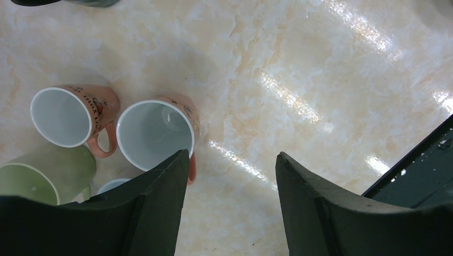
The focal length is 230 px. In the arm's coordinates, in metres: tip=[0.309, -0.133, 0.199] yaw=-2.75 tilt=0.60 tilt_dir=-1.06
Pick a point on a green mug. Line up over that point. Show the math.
Green mug: pixel (47, 175)
Where the gripper would land: (241, 107)
Error right in the picture ≈ -0.228 m
Error up in the picture ≈ -0.070 m
Picture right, in the arm's axes = (cos(yaw), sin(yaw)) = (cos(-2.75), sin(-2.75)) = (-0.924, -0.382)
Picture up, in the arm's axes = (-sin(yaw), cos(yaw)) = (0.382, -0.924)
Move = error right × picture right + error up × picture up = -0.228 × (-0.924, -0.382) + (-0.070) × (0.382, -0.924) = (0.184, 0.152) m
New position = tip + move = (0.309, -0.133) + (0.184, 0.152) = (0.493, 0.019) m
Distance to move = √(0.184² + 0.152²) = 0.239 m
Already lined up (within 0.02 m)? 0.239 ≥ 0.02, so no
